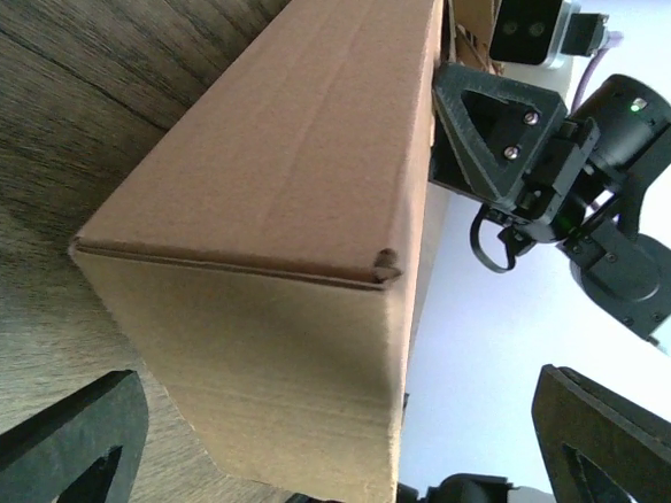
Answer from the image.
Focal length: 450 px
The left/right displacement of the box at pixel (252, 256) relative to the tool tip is 1.3 cm left.
